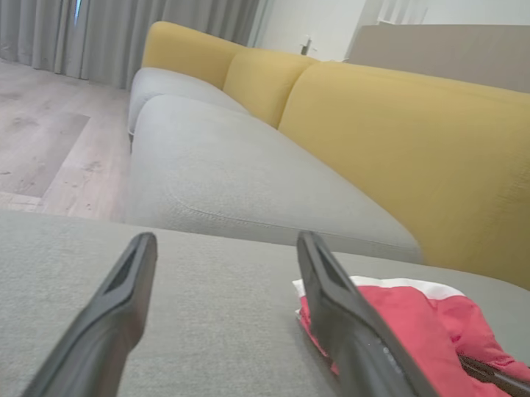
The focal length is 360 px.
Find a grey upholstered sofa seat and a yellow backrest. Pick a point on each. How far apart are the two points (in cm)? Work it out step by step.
Grey upholstered sofa seat: at (226, 181), depth ~ 65.2 cm
Yellow backrest: at (486, 163), depth ~ 68.9 cm
Difference across the image ~ 51.1 cm
Depth difference = 68.9 - 65.2 = 3.7 cm
Total distance = sqrt(difference across the image**2 + depth difference**2) = sqrt(51.1**2 + 3.7**2) = 51.2 cm
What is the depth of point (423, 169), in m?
0.826
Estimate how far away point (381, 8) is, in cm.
169.9
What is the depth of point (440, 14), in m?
1.564
